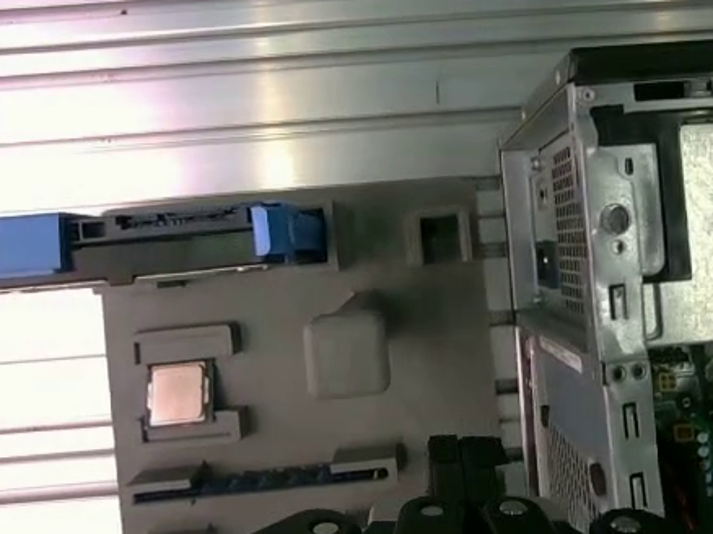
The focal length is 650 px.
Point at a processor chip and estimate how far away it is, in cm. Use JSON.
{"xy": [179, 388], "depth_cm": 35.6}
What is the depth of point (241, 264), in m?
0.220
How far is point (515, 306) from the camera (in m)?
0.371
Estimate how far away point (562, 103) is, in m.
0.244
